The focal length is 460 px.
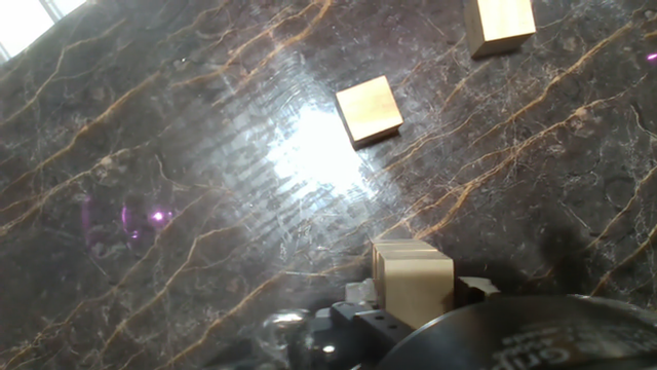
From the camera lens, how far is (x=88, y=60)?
0.296m

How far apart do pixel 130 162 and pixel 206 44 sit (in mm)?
88

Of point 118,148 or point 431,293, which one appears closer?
point 431,293

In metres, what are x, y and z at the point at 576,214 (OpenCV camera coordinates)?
(0.148, 0.016, 0.286)

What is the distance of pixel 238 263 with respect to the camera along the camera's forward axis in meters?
0.288

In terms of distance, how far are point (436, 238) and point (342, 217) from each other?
6.0 cm

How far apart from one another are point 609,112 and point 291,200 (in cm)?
20.4

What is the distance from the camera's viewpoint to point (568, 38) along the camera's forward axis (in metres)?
0.291

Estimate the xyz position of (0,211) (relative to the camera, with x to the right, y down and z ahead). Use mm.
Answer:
(-210, 14, 292)

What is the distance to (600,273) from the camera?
0.284 metres

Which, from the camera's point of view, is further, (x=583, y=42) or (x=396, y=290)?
(x=583, y=42)

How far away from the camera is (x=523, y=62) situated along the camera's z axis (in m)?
0.291

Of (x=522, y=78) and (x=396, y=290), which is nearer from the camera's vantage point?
(x=396, y=290)

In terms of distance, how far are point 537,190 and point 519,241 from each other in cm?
3.3

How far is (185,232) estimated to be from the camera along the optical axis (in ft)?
0.951

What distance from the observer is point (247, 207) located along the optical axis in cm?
29.0

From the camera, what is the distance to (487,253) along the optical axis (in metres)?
0.286

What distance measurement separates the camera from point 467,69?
11.48 inches

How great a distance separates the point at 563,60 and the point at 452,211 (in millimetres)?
117

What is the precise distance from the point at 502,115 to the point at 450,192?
58mm

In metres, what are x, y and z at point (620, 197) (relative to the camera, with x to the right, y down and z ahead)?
(0.175, 0.006, 0.286)
